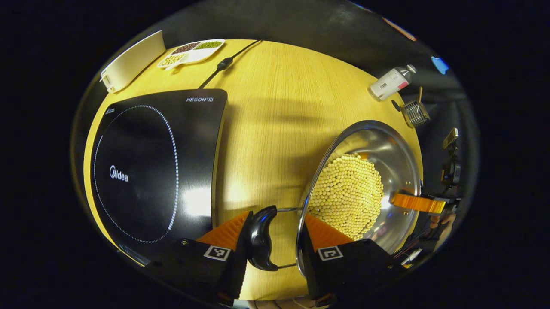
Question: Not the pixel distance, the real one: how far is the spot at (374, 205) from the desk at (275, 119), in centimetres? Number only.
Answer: 23.4

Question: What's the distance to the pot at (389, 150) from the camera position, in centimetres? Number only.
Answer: 16.9

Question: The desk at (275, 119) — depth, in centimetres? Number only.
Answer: 19.6

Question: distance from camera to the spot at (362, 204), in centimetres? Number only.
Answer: 17.6

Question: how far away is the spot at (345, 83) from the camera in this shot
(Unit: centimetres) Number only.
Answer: 26.0

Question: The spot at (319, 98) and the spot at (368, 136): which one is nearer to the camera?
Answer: spot at (368, 136)

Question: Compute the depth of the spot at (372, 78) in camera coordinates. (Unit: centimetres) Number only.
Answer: 31.3

